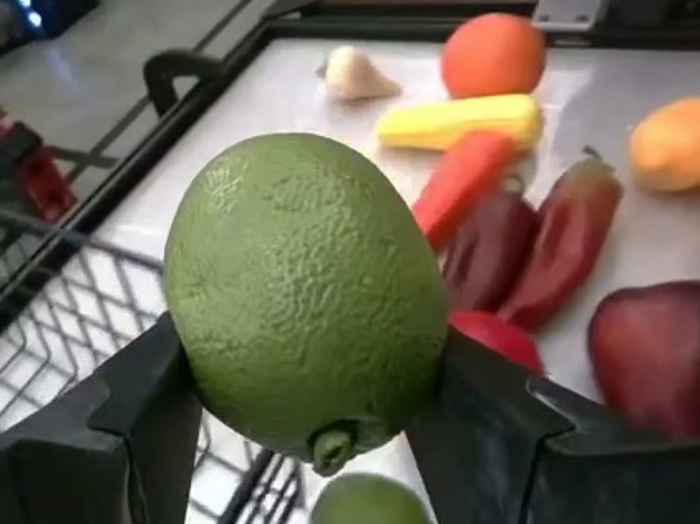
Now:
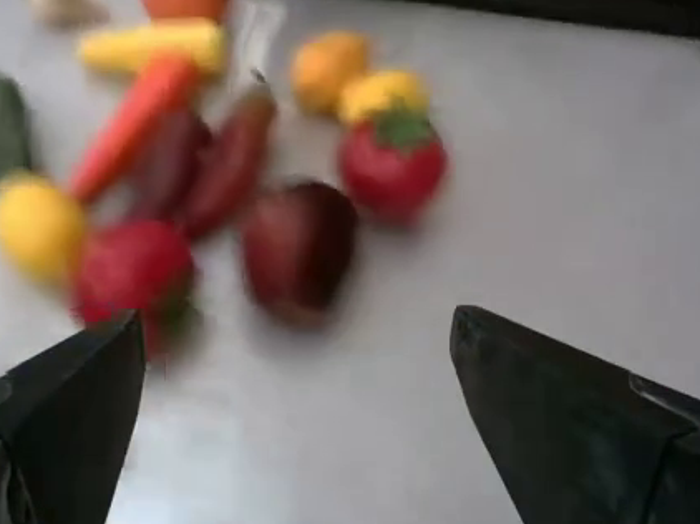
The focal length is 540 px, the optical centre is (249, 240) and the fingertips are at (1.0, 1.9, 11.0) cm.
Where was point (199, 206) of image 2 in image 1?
[530, 296]
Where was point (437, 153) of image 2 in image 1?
out of view
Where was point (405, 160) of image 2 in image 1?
out of view
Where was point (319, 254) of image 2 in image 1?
out of view
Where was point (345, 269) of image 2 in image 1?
out of view
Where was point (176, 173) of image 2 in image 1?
[500, 261]
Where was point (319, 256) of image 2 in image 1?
out of view
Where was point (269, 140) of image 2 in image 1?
[613, 225]
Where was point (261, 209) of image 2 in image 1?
[626, 311]
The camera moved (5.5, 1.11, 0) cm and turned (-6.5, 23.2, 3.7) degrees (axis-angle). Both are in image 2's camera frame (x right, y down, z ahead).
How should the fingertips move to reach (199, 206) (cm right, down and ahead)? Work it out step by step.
Match in image 1: (530, 296)
Lens distortion: small
Without the rotation = (530, 296) rotated by (6.5, -23.2, -3.7) degrees = (290, 221)
Disparity in x = 290 - 199 = 91 px
Pixels from centre = 290 - 249 = 41 px
Depth = (focal length * move right - pixels from centre * move ahead) / disparity = (540 * 5.5 - 41 * 0) / 91 = (2970 - 0) / 91 = 2970 / 91 = 32.6 cm
Right of the camera = (x - centre x) * depth / focal length = (199 - 249) * 32.6 / 540 = -3.0 cm
Down from the camera = (y - centre y) * depth / focal length = (206 - 240) * 32.6 / 540 = -2.1 cm
From the fingertips = (right, down, depth) - fingertips = (-3.0, -2.1, 32.6) - (1.0, 1.9, 11.0) = (-4.0, -4.0, 21.6) cm
Would the fingertips close on that exact spot? no
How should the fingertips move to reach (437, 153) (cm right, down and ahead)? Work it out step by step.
Match in image 1: out of view, so can't triangulate
Estimated depth ~ 30.7 cm
Right of the camera = (x - centre x) * depth / focal length = (437 - 249) * 30.7 / 540 = 10.7 cm
Down from the camera = (y - centre y) * depth / focal length = (153 - 240) * 30.7 / 540 = -4.9 cm
From the fingertips = (right, down, depth) - fingertips = (10.7, -4.9, 30.7) - (1.0, 1.9, 11.0) = (9.7, -6.8, 19.7) cm
Would the fingertips close on that exact spot? no
